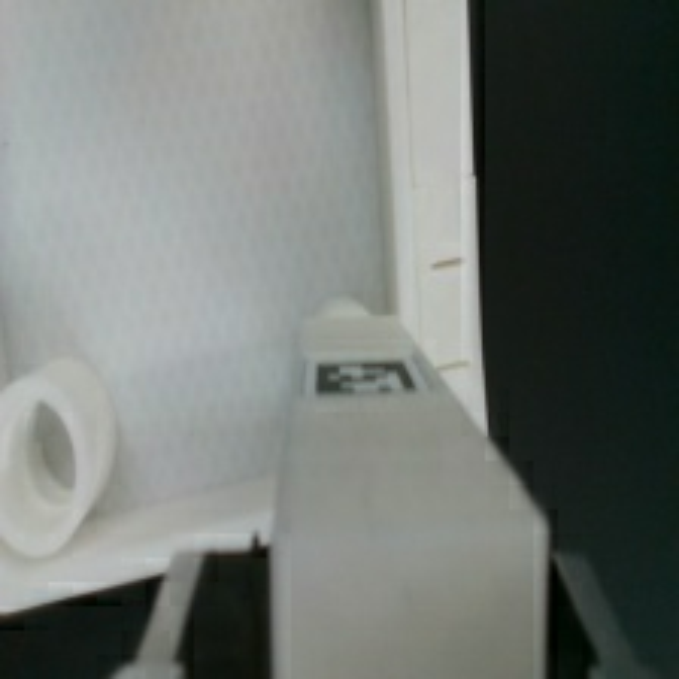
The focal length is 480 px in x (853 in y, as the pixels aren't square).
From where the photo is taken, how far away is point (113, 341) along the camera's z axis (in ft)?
0.583

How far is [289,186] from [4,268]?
0.340ft

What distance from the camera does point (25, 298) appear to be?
0.174 meters

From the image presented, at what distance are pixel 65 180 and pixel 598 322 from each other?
209 mm

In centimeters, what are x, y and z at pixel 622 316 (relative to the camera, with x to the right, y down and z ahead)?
(11.6, -0.4, 20.0)

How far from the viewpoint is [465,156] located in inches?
6.39

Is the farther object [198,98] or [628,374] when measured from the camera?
[628,374]

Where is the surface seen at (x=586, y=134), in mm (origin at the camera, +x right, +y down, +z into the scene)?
(97, -45, 193)

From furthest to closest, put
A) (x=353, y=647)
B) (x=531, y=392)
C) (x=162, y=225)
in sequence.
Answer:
1. (x=531, y=392)
2. (x=162, y=225)
3. (x=353, y=647)

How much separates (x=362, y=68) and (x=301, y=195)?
0.115 ft

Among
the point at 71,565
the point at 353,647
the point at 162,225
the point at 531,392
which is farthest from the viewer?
the point at 531,392

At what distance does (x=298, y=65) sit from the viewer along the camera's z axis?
178 millimetres

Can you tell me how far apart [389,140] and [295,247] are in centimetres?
4.4

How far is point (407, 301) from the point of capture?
0.164 m

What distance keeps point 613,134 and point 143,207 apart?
18.4cm

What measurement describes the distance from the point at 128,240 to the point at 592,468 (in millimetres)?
193

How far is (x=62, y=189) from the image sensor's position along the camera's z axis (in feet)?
0.567

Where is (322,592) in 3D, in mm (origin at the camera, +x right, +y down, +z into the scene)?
(-3, 21, 68)

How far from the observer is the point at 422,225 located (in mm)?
163

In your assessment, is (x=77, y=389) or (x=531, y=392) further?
(x=531, y=392)

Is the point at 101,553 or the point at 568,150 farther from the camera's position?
the point at 568,150

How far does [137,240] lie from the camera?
17.6 centimetres

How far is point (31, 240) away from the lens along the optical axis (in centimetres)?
17.3
